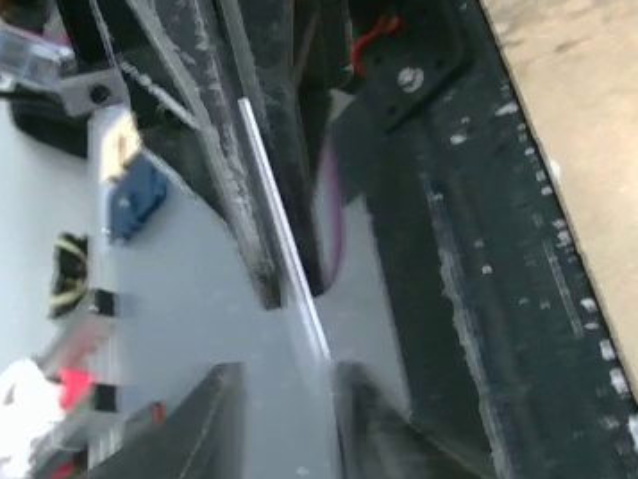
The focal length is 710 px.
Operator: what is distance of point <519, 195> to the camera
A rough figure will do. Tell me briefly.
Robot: The estimated depth of point <519, 195> from the camera is 13 in.
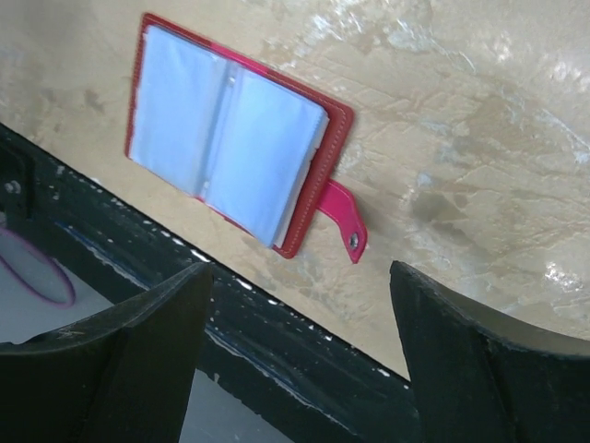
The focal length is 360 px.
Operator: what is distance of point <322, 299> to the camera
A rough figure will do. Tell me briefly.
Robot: The estimated depth of point <322, 299> from the camera is 10 in.
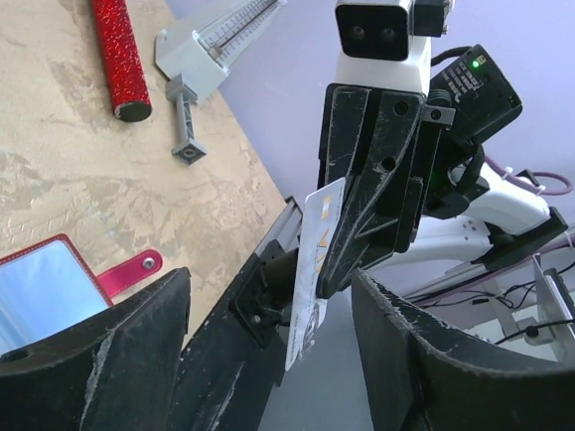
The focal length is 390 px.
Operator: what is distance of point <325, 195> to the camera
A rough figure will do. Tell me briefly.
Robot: The estimated depth of point <325, 195> from the camera is 7 in.
